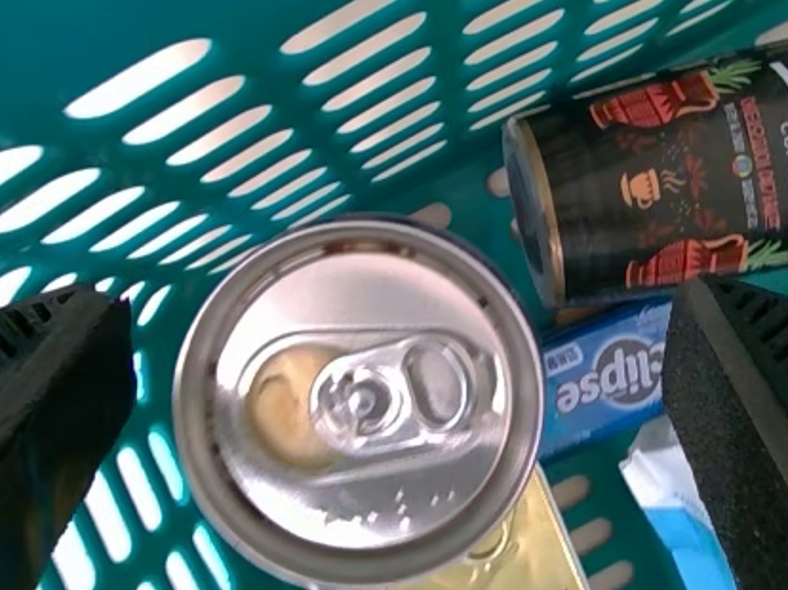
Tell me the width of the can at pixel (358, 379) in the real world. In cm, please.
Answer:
5.4 cm.
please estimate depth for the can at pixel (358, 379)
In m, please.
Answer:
0.109 m.
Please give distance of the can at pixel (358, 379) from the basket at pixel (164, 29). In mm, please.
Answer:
55 mm.
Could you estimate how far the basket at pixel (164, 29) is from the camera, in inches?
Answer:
3.8 in.
